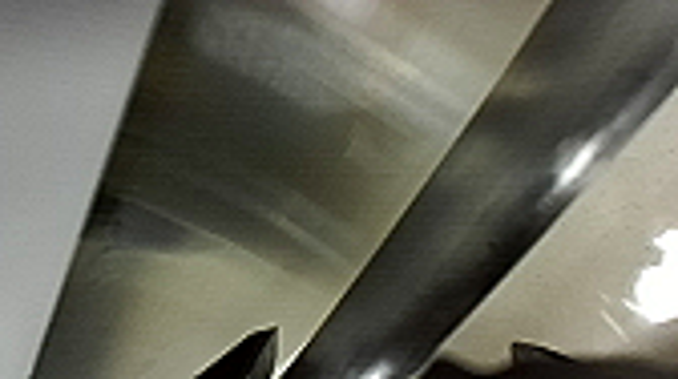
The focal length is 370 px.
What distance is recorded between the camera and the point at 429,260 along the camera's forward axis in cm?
15.9

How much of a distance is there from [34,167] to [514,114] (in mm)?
168

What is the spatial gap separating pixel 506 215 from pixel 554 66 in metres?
0.061

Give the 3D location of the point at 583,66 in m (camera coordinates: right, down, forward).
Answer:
(0.087, -0.044, 0.129)

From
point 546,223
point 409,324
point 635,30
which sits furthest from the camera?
point 409,324

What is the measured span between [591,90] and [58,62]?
158mm

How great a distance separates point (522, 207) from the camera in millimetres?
135

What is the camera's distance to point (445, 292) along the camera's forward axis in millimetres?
153

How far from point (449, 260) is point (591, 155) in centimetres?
6.3

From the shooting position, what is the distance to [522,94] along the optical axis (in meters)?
0.155

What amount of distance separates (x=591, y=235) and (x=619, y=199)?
86mm

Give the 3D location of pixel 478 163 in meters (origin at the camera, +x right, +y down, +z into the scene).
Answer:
(0.062, -0.012, 0.161)

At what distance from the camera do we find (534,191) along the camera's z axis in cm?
13.2

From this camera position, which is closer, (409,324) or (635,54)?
(635,54)

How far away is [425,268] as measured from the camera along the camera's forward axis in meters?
0.160

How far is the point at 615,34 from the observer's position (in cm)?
11.7

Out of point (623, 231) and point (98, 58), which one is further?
point (623, 231)

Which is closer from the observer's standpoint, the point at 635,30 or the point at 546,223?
the point at 635,30

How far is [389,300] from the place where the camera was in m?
0.173

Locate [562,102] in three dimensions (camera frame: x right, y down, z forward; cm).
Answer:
(8.1, -3.1, 13.1)

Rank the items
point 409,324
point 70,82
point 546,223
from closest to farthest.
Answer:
point 70,82 < point 546,223 < point 409,324

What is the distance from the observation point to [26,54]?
8.5cm

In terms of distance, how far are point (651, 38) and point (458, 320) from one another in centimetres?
12.1
